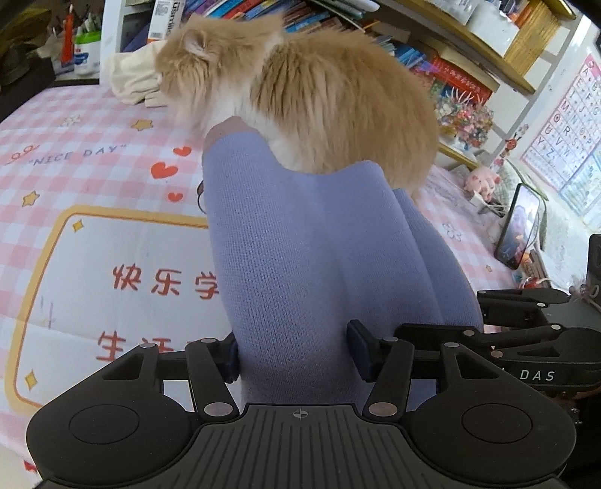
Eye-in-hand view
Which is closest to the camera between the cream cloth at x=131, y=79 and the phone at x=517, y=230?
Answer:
The cream cloth.
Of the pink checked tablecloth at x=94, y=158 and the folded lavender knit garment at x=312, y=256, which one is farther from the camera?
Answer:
The pink checked tablecloth.
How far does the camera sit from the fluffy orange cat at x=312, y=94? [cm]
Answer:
About 26.1 cm.
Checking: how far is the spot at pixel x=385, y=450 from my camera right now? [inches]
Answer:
About 1.9 in.
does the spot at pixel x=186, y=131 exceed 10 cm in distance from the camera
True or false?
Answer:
True.
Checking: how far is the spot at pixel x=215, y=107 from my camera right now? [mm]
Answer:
About 282 mm.
